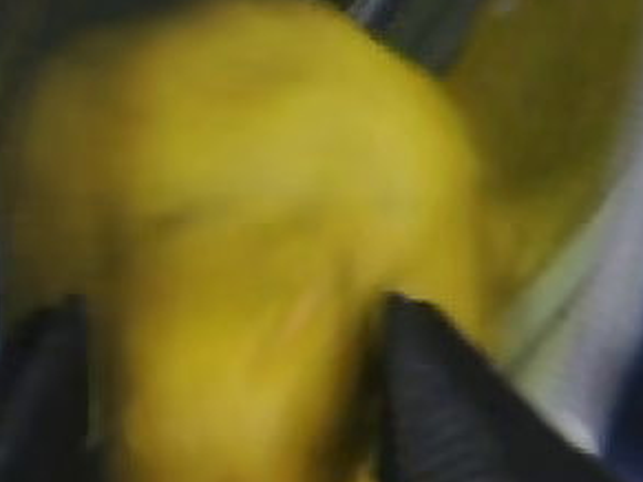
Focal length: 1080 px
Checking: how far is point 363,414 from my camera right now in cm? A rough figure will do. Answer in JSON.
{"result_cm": 12}
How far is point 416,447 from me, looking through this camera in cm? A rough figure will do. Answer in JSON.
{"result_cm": 10}
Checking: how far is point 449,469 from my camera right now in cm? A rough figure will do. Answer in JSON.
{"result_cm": 9}
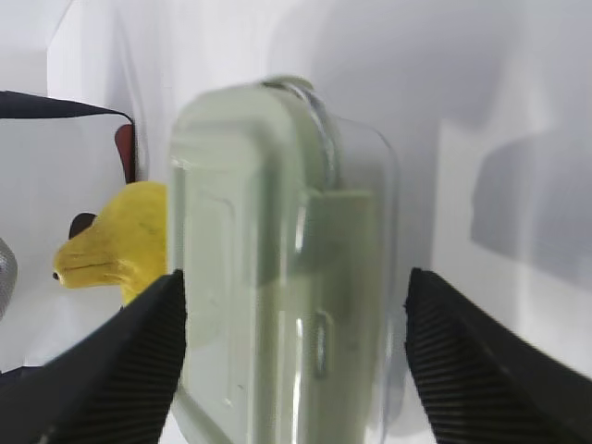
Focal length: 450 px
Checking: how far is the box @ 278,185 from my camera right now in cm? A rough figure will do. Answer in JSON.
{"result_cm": 13}
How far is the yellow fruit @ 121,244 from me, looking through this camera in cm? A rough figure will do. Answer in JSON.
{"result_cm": 28}
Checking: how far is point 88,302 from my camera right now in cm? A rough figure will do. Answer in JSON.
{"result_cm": 38}
